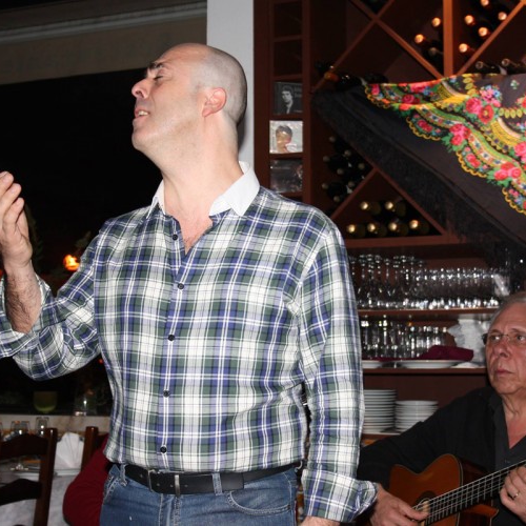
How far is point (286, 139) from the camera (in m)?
4.188
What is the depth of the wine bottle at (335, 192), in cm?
417.2
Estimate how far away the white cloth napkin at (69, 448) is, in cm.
401.2
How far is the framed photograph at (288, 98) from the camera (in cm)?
421.5
